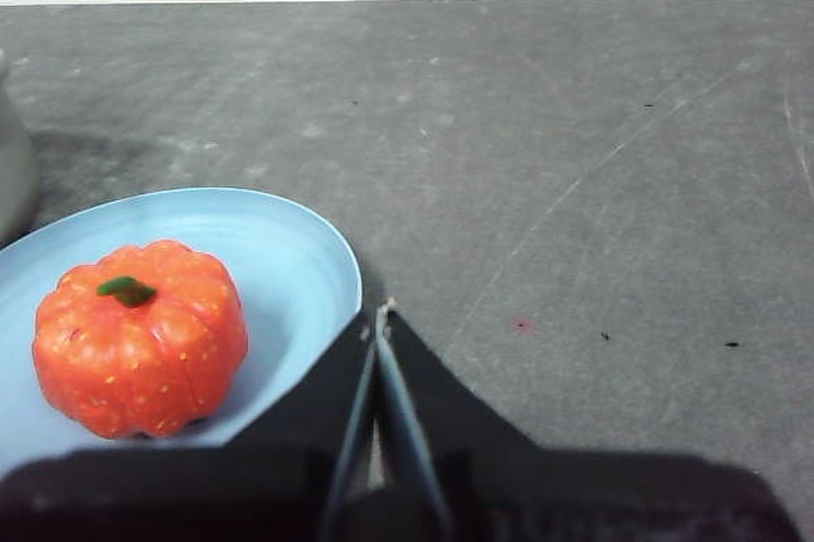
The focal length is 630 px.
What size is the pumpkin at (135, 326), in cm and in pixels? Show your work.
True size ≈ 7.9 cm
Edges: (120, 248), (158, 436)
Size in the image = √((158 − 120)² + (436 − 248)²) = 192 px
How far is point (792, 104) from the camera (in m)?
0.450
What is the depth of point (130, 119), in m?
0.510
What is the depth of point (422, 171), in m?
0.412
